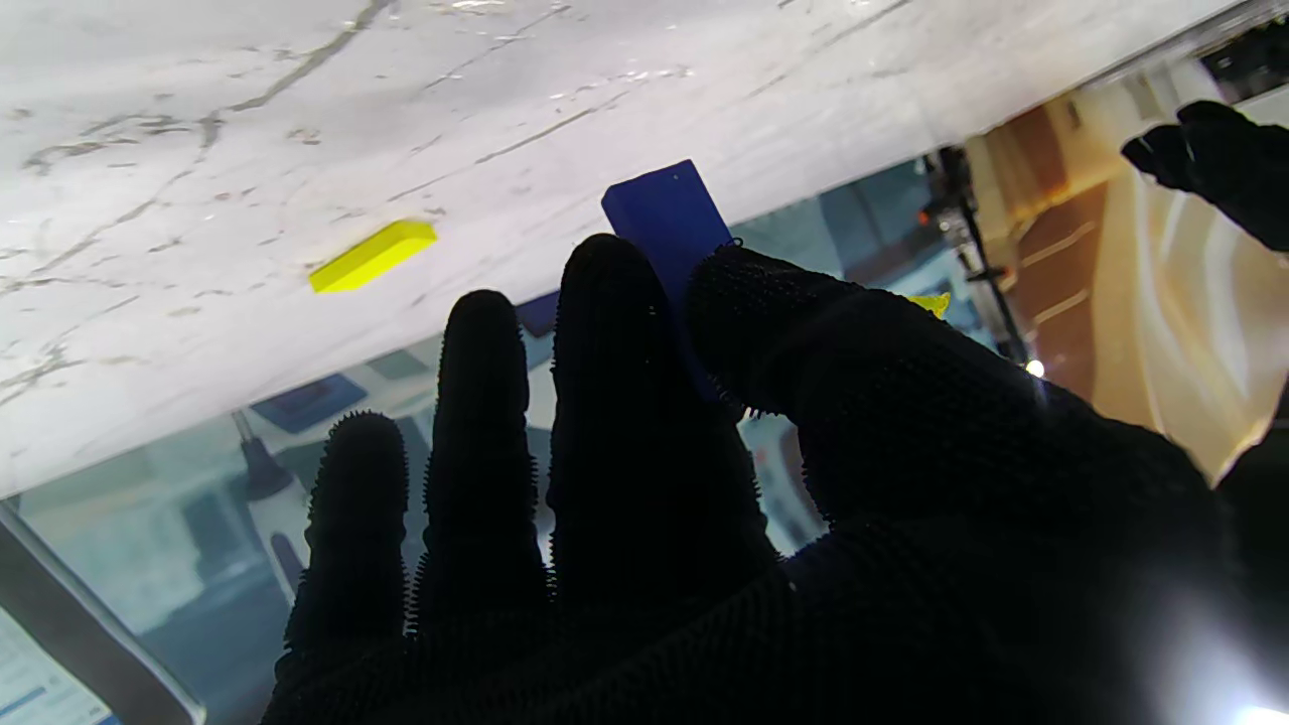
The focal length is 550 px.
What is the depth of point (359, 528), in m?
0.12
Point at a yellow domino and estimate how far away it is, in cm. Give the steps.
Position in the image: (405, 238)
Edges: (316, 291), (428, 224)
Size in the image = sqrt((428 - 316)**2 + (291 - 224)**2) = 131 px
True size ~ 4.7 cm
Depth = focal length * true size / size in the image = 550 * 4.7 / 131 = 19.7 cm
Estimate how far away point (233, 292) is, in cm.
17.7
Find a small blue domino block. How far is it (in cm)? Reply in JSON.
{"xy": [651, 225], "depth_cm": 11.0}
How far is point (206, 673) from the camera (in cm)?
45.9
